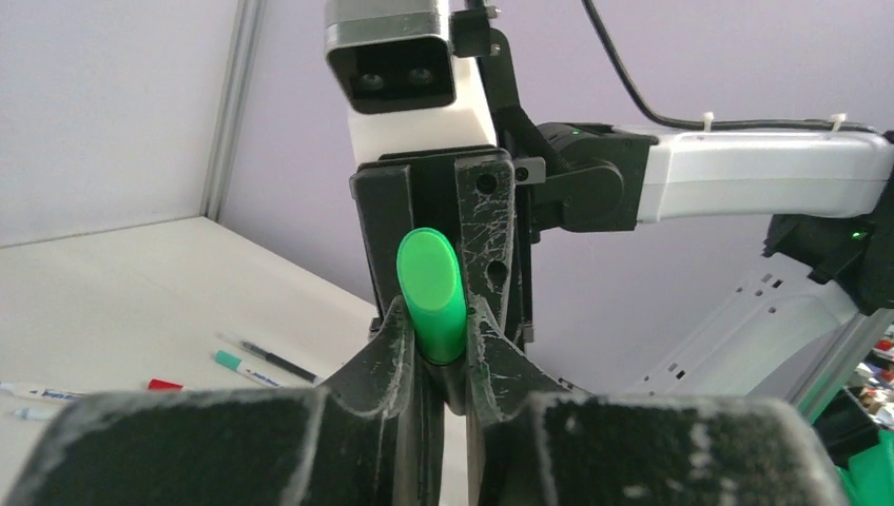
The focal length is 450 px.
> I'd like the distance from the camera to the teal-ended white pen at 225,358. Use mm.
509
> Determine the physical width of the bright green cap at 429,278. Use mm.
14
